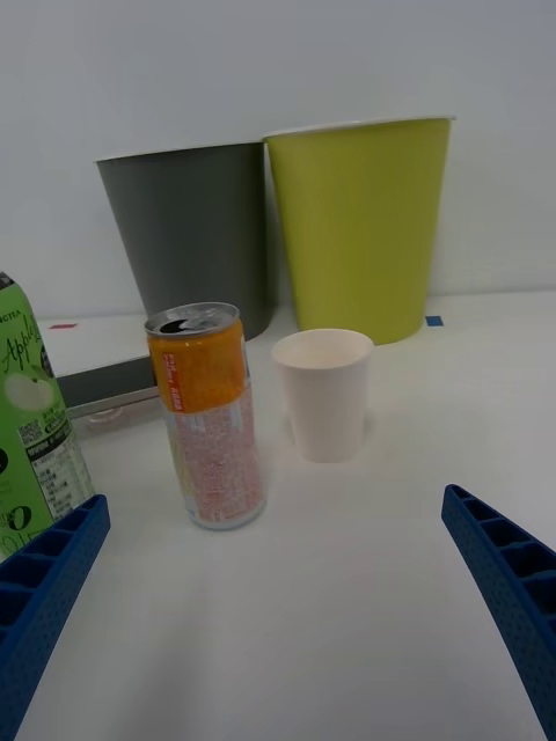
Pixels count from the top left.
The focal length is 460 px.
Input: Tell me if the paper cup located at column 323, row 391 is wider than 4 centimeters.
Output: yep
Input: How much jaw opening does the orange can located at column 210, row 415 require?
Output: approx. 4.9 centimeters
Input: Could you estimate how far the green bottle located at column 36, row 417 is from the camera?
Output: approx. 23.5 centimeters
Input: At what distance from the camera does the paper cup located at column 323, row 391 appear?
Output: approx. 29.9 centimeters
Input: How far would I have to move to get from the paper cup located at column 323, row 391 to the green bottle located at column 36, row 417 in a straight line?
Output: approx. 16.9 centimeters
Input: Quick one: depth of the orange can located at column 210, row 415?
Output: approx. 24.6 centimeters
